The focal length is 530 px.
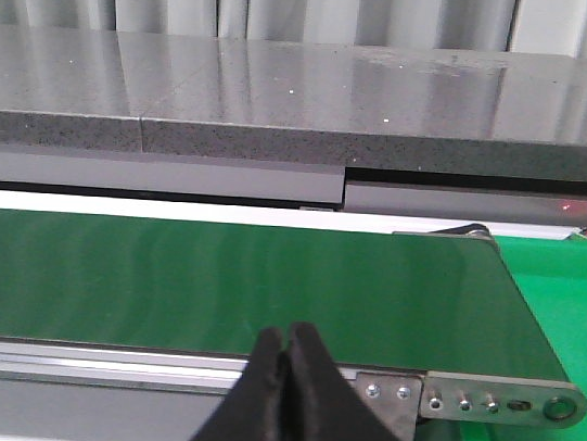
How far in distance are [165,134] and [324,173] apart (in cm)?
17.6

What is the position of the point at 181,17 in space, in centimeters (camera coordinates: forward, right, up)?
(110.4, -23.1, 41.7)

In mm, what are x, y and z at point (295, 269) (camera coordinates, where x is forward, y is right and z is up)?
(356, 1, -33)

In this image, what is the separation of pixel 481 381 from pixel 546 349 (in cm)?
5.2

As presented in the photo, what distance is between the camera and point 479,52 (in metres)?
1.06

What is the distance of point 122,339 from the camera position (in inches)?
11.24

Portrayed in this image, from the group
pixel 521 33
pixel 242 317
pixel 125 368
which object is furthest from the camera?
pixel 521 33

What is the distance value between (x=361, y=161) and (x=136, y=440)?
354mm

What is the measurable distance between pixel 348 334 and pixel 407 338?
32 millimetres

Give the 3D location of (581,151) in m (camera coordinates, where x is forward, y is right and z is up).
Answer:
(0.543, 0.286, 0.069)

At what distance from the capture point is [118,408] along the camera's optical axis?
334 mm

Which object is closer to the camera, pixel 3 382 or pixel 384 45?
pixel 3 382

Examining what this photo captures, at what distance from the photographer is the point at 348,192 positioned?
0.60 m

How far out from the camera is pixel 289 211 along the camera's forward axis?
0.60 meters

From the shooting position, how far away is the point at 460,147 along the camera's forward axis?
1.801 ft

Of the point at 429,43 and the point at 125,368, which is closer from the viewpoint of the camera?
the point at 125,368

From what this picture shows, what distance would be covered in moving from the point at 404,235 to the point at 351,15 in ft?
2.61

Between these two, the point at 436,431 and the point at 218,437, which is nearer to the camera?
the point at 218,437

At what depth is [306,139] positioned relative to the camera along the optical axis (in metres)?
0.56

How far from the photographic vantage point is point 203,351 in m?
0.28

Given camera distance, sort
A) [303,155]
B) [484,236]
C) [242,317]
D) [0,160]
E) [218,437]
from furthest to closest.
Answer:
1. [0,160]
2. [303,155]
3. [484,236]
4. [242,317]
5. [218,437]

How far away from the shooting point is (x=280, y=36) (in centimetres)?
112.4

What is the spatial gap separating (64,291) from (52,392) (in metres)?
0.07
